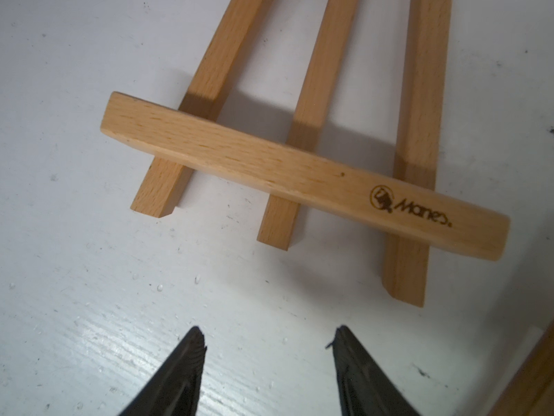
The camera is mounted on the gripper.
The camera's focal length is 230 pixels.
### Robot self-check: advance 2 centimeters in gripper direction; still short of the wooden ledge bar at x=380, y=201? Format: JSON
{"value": true}

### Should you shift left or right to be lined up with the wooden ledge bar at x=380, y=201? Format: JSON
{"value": "right"}

